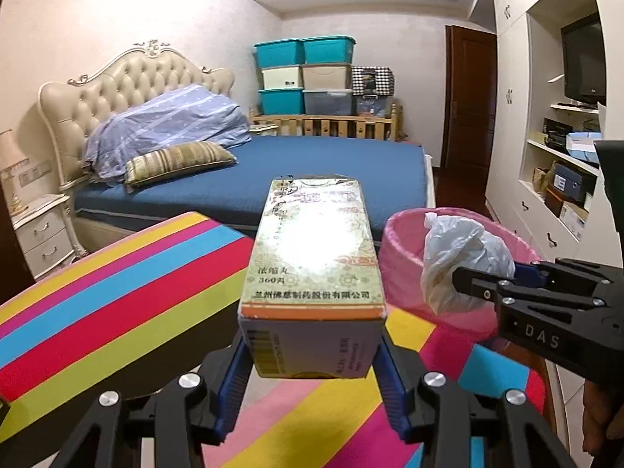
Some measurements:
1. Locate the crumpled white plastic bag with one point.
461,257
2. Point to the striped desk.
96,289
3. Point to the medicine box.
314,271
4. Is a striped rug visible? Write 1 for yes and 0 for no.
1
